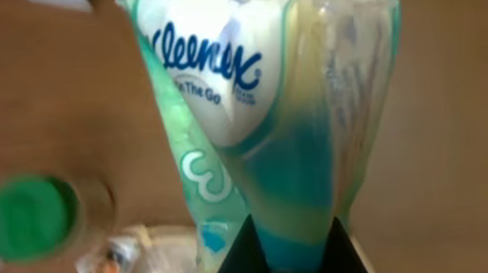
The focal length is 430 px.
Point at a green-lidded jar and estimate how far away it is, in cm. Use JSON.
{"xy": [48, 213], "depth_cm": 33.1}
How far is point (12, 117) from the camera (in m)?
0.434
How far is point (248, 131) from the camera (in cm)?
7.5
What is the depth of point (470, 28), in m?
0.442
